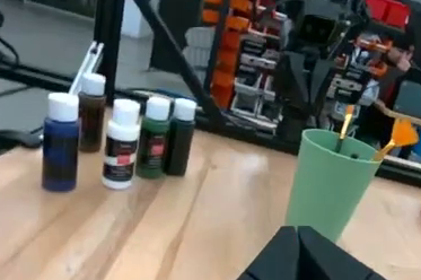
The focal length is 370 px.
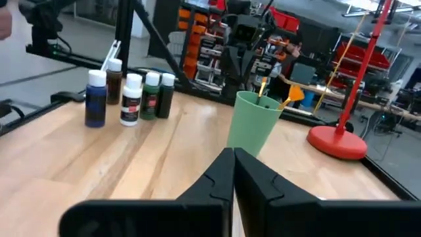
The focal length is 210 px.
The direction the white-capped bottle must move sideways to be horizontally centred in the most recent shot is right.
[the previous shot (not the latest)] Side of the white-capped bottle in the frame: left.
